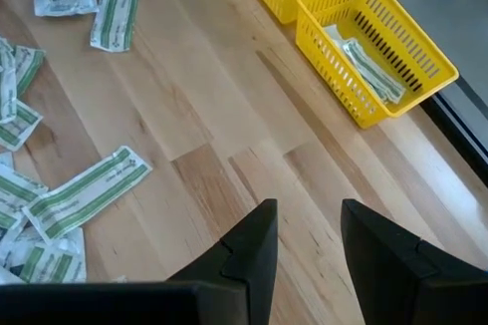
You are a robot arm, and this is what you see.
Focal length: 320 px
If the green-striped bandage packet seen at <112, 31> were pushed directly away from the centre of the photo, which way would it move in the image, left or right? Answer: left
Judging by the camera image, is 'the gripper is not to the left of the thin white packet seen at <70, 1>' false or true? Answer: true
